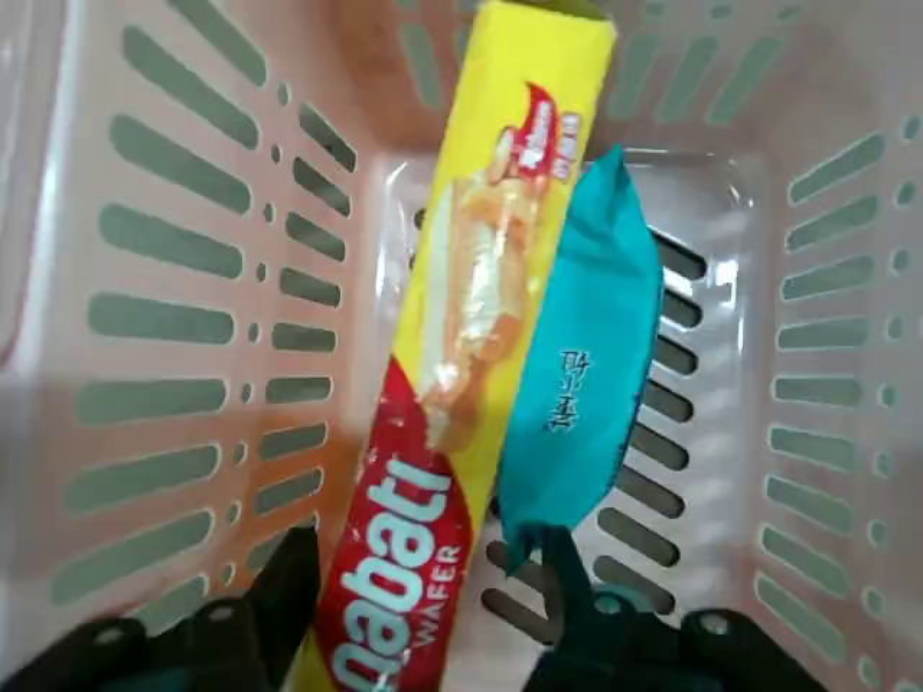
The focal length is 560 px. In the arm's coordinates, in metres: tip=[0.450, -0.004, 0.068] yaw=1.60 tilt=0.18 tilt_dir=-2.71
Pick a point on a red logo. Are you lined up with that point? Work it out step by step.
Red logo: pixel (418, 505)
Going straight down, the gripper lands at: (433, 543)
Offset right in the picture: about 0.003 m
Offset up in the picture: about 0.020 m
Picture right, in the arm's axes = (cos(yaw), sin(yaw)) = (cos(1.60), sin(1.60)) = (-0.029, 1.000)
Picture up, in the arm's axes = (-sin(yaw), cos(yaw)) = (-1.000, -0.029)
Move = offset right * picture right + offset up * picture up = 0.003 * (-0.029, 1.000) + 0.020 * (-1.000, -0.029) = (-0.020, 0.002) m
New position = tip + move = (0.450, -0.004) + (-0.020, 0.002) = (0.430, -0.002) m
Length of the move = sqrt((-0.020)^2 + 0.002^2) = 0.02010 m
Lined up (within 0.02 m)? 0.02010 >= 0.02, so no
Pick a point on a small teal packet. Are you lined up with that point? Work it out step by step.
Small teal packet: pixel (584, 348)
Going straight down, the gripper lands at: (433, 543)
Offset right in the picture: about 0.045 m
Offset up in the picture: about 0.055 m
Picture right, in the arm's axes = (cos(yaw), sin(yaw)) = (cos(1.60), sin(1.60)) = (-0.029, 1.000)
Picture up, in the arm's axes = (-sin(yaw), cos(yaw)) = (-1.000, -0.029)
Move = offset right * picture right + offset up * picture up = 0.045 * (-0.029, 1.000) + 0.055 * (-1.000, -0.029) = (-0.056, 0.043) m
New position = tip + move = (0.450, -0.004) + (-0.056, 0.043) = (0.394, 0.039) m
Length of the move = sqrt((-0.056)^2 + 0.043^2) = 0.071 m
Lined up (within 0.02 m)? 0.071 >= 0.02, so no
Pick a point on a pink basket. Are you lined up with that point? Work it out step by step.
Pink basket: pixel (189, 289)
Going straight down, the gripper lands at: (433, 543)
Offset right in the picture: about -0.048 m
Offset up in the picture: about 0.066 m
Picture right, in the arm's axes = (cos(yaw), sin(yaw)) = (cos(1.60), sin(1.60)) = (-0.029, 1.000)
Picture up, in the arm's axes = (-sin(yaw), cos(yaw)) = (-1.000, -0.029)
Move = offset right * picture right + offset up * picture up = -0.048 * (-0.029, 1.000) + 0.066 * (-1.000, -0.029) = (-0.065, -0.050) m
New position = tip + move = (0.450, -0.004) + (-0.065, -0.050) = (0.385, -0.054) m
Length of the move = sqrt((-0.065)^2 + (-0.050)^2) = 0.082 m
Lined up (within 0.02 m)? 0.082 >= 0.02, so no
